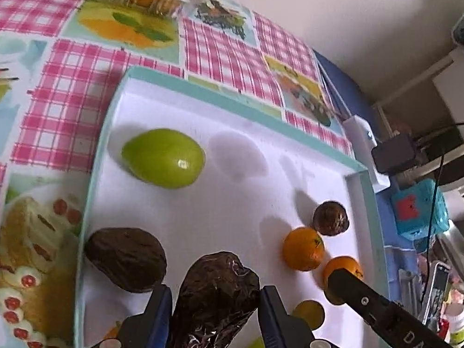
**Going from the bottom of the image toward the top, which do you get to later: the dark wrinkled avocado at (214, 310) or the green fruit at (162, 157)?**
the green fruit

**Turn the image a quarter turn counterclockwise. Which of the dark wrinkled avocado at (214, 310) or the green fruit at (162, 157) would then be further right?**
the dark wrinkled avocado

